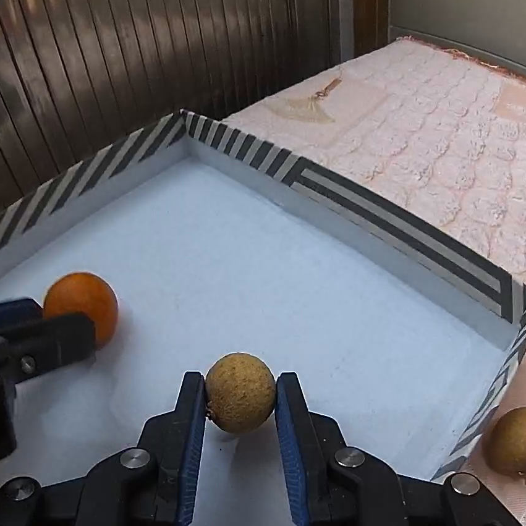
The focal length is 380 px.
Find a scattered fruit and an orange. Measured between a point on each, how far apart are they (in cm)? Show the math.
Scattered fruit: pixel (238, 381), depth ≈ 11.4 cm
Orange: pixel (80, 292), depth ≈ 14.1 cm
Gap across the image ≈ 6.7 cm
Depth gap = 14.1 − 11.4 = 2.7 cm
Total distance = √(gap across the image² + depth gap²) = √(6.7² + 2.7²) = 7.2 cm
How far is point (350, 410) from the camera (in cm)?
12.9
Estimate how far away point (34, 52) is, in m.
0.260
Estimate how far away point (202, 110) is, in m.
0.446
